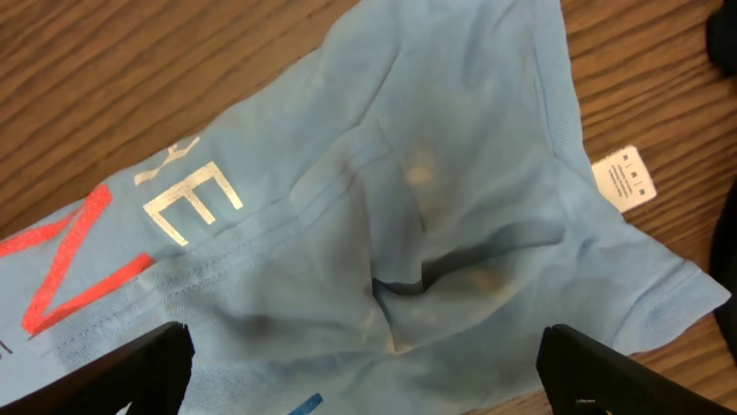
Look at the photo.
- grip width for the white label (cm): 2.3
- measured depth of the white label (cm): 16.9
